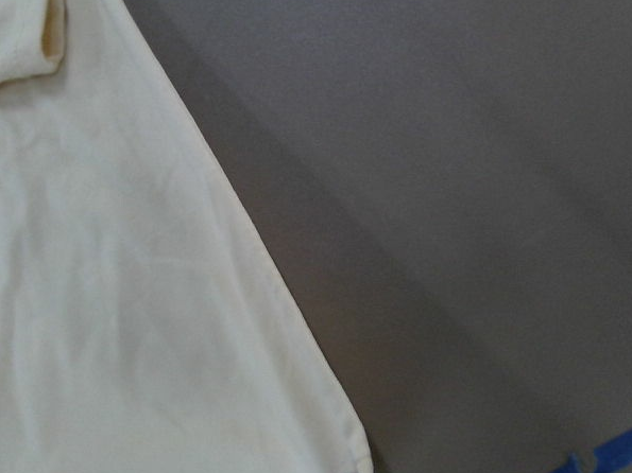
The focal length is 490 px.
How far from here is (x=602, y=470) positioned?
6.81 inches

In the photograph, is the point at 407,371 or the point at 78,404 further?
the point at 78,404

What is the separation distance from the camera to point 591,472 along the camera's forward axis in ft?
0.57

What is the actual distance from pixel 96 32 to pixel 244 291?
14.0cm

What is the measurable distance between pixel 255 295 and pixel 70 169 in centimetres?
10.6

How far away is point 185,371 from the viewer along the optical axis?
20.7 cm

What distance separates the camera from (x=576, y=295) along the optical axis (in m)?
0.18

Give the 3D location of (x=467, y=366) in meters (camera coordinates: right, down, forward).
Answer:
(0.058, 0.049, 0.185)

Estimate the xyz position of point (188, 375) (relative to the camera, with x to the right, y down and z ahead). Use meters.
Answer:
(-0.053, 0.059, 0.206)

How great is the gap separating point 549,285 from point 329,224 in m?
0.09

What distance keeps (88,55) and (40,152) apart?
0.05 metres

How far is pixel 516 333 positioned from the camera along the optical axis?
18.2cm

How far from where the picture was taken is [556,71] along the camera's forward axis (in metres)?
0.19

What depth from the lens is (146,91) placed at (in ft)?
0.72

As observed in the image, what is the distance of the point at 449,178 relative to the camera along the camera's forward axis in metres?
0.19

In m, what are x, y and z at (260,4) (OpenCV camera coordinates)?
(-0.024, -0.100, 0.213)

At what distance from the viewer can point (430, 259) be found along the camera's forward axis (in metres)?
0.19

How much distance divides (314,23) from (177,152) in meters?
0.08

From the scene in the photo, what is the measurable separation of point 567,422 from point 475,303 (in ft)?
0.17

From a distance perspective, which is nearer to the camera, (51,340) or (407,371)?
(407,371)

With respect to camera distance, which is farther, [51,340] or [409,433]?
[51,340]
